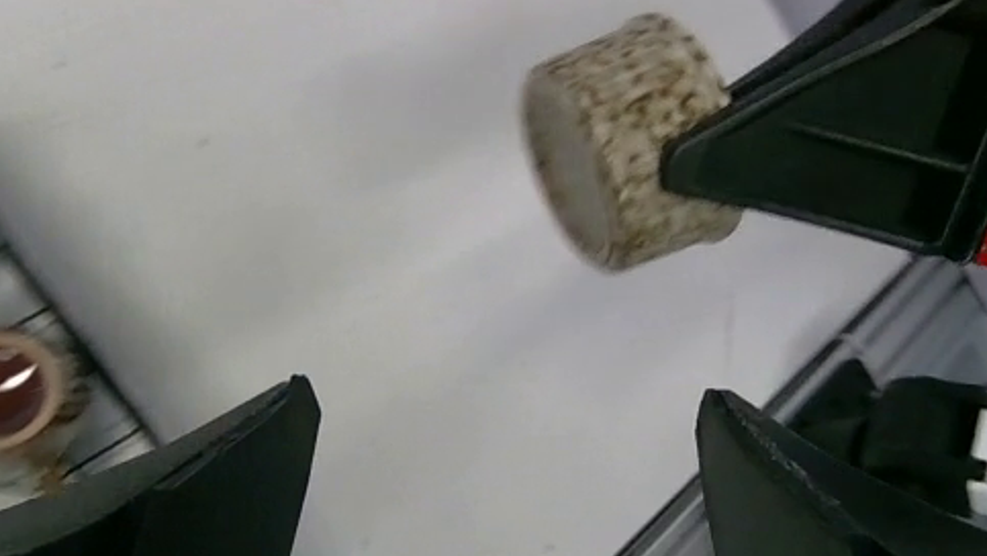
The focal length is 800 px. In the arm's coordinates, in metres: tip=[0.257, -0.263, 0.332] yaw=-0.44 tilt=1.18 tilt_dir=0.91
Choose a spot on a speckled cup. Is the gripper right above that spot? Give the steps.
Speckled cup: pixel (618, 97)
Going straight down, the gripper lands at: (233, 465)
Gap right in the image ≈ 0.044 m
Gap up in the image ≈ 0.087 m
Image right, in the arm's axes = (cos(yaw), sin(yaw)) = (cos(-0.44), sin(-0.44)) = (0.905, -0.426)
Image up, in the arm's axes = (-sin(yaw), cos(yaw)) = (0.426, 0.905)
Move = gap right · image right + gap up · image up = 0.044 · (0.905, -0.426) + 0.087 · (0.426, 0.905) = (0.077, 0.060) m
Goal = tip + move = (0.257, -0.263) + (0.077, 0.060) = (0.334, -0.203) m
Length of the move = √(0.077² + 0.060²) = 0.098 m
Lined up (within 0.02 m)? 0.098 ≥ 0.02, so no
